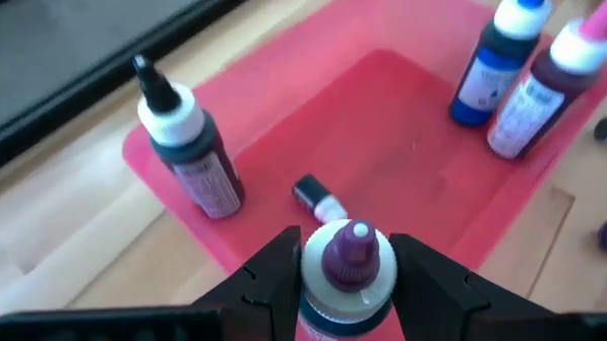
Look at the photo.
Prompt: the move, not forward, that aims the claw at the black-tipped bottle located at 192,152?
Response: Left: 7.5 cm, up: 1.4 cm.

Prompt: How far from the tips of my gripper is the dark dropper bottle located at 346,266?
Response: 2.7 cm.

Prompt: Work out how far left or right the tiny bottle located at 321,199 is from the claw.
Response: Left: 0.9 cm.

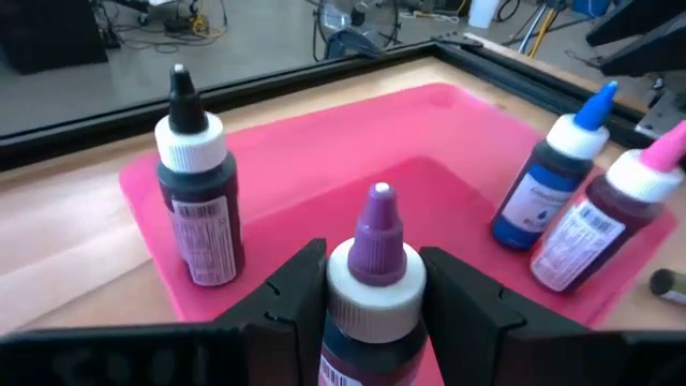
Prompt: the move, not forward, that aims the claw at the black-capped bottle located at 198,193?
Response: Left: 7.4 cm, up: 0.6 cm.

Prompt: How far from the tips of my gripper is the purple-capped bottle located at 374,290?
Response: 2.4 cm.

